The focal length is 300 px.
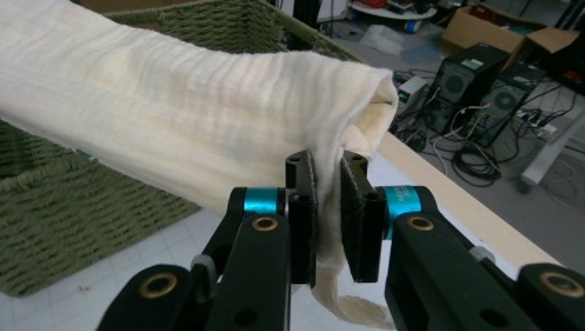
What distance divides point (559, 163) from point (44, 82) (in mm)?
2018

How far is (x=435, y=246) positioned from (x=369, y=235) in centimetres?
1.8

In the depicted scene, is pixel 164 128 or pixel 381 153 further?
pixel 381 153

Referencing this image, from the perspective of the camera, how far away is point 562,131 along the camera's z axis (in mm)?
1439

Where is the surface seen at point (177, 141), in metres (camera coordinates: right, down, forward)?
(-0.050, -0.010, 0.131)

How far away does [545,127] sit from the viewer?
5.494 feet

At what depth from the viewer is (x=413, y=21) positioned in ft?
8.283

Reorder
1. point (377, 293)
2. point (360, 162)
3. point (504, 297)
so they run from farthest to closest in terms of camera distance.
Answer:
1. point (377, 293)
2. point (360, 162)
3. point (504, 297)

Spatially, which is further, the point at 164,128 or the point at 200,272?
the point at 164,128

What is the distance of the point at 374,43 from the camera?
232.1 centimetres

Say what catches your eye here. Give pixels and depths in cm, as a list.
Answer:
- basket (68, 233): 23.0 cm

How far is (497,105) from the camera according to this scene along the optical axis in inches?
54.72

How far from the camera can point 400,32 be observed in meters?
2.555

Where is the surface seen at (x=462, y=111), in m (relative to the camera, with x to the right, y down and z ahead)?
(0.829, -0.262, 1.449)

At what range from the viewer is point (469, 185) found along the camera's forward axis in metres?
1.345

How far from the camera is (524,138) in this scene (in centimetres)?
163.6

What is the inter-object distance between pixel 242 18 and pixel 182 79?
0.403m

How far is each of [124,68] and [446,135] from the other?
1663 millimetres
